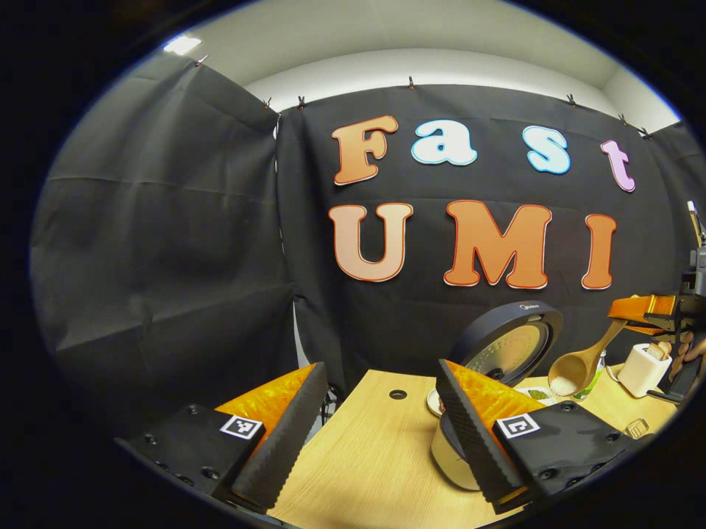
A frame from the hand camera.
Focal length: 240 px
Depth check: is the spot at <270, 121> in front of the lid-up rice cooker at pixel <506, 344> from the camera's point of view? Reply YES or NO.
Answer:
NO
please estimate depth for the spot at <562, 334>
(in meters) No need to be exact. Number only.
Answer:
0.57
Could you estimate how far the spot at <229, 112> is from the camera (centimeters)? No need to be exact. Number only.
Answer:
67
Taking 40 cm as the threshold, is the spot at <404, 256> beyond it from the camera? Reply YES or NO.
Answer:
YES
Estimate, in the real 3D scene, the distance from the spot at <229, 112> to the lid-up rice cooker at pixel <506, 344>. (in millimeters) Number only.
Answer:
1229
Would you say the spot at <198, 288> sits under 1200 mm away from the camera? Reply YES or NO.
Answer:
YES
